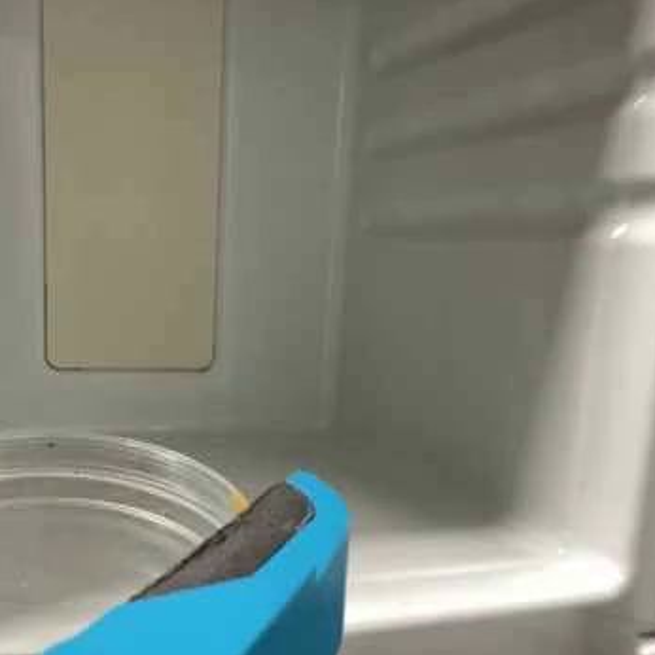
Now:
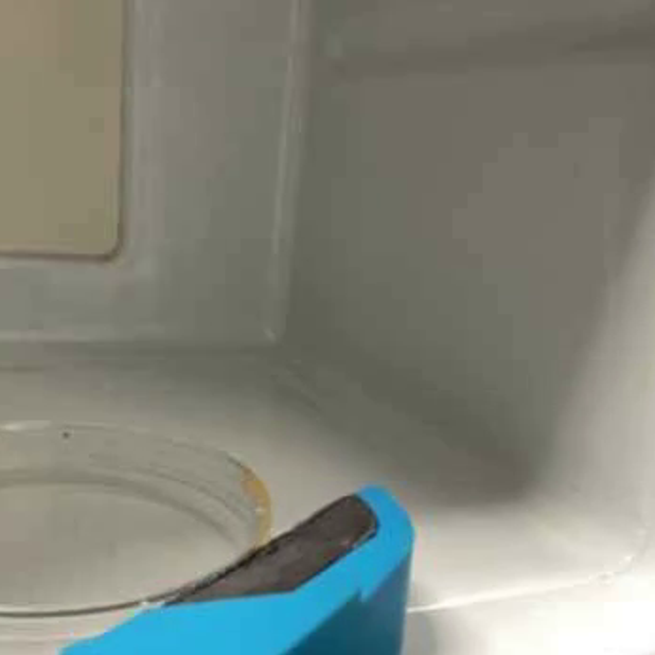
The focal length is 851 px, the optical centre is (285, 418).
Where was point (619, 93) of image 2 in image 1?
[541, 259]
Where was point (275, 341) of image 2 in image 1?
[327, 429]
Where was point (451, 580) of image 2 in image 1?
[444, 564]
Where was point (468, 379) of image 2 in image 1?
[463, 446]
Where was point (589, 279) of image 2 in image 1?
[531, 374]
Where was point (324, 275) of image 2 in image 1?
[363, 378]
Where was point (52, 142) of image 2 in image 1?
[168, 291]
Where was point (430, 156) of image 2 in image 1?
[432, 294]
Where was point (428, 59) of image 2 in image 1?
[429, 231]
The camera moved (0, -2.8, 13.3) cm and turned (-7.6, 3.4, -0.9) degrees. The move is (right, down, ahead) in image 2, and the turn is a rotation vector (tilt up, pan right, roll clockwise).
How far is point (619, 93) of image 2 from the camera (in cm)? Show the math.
Match in image 1: (541, 259)
Lens distortion: small
With the camera's turn undone = (541, 259) rotated by (7.6, -3.4, 0.9) degrees = (498, 146)
Parallax in x = 498 - 619 = -121 px
Pixels from centre = 498 - 285 = 213 px
Depth = (focal length * move right - pixels from centre * move ahead) / parallax = (851 * 0 - 213 * 13.3) / (-121) = (0 - 2832.9) / (-121) = -2832.9 / (-121) = 23.4 cm
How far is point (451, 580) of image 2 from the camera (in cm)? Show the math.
Match in image 1: (444, 564)
Lens distortion: small
With the camera's turn undone = (444, 564) rotated by (7.6, -3.4, 0.9) degrees = (389, 451)
Parallax in y = 451 - 580 = -129 px
Pixels from centre = 451 - 418 = 33 px
Depth = (focal length * move down - pixels from centre * move ahead) / parallax = (851 * (-2.8) - 33 * 13.3) / (-129) = (-2382.8 - 438.9) / (-129) = -2821.7 / (-129) = 21.9 cm
